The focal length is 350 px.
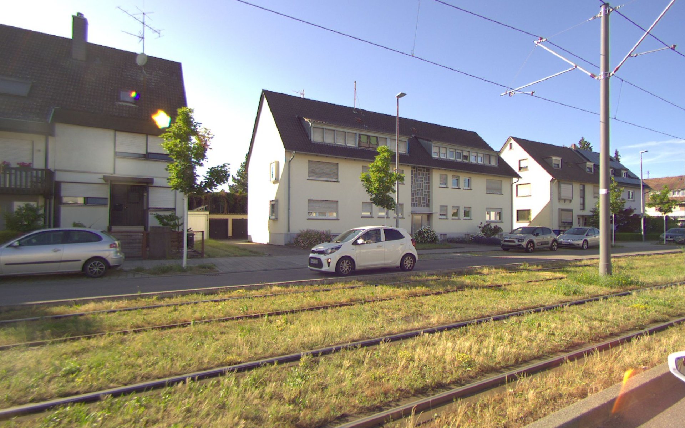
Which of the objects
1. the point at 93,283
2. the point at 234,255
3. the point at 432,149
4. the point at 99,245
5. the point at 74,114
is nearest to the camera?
the point at 93,283

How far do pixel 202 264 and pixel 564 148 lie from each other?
164 ft

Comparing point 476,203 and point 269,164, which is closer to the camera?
point 269,164

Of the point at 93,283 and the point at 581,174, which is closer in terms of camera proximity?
the point at 93,283

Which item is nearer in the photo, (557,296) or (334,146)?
(557,296)

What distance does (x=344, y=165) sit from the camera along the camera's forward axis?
84.6ft

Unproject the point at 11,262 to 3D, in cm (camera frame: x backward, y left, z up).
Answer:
(-937, 891, -118)

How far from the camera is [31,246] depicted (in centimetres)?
962

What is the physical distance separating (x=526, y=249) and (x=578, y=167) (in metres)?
30.2

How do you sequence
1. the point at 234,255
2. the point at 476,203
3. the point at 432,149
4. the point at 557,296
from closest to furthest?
the point at 557,296 < the point at 234,255 < the point at 432,149 < the point at 476,203

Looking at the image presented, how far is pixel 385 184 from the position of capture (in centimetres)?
1611

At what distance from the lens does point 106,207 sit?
18.2 meters

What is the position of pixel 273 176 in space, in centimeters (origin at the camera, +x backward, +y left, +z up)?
(-2442, 499, 265)

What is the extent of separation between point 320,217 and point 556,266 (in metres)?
15.7

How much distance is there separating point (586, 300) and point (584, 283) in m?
2.44

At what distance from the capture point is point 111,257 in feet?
34.6

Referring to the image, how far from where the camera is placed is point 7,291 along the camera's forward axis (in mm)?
8197

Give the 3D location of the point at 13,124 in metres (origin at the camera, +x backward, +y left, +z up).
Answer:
(-15.78, 14.89, 3.99)

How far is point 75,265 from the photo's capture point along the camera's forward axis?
10080 mm

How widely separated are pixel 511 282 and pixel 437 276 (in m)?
1.87

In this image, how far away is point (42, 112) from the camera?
16.7 meters

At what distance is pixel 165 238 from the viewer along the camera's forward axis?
48.7ft

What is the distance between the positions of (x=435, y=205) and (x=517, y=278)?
21.4 meters
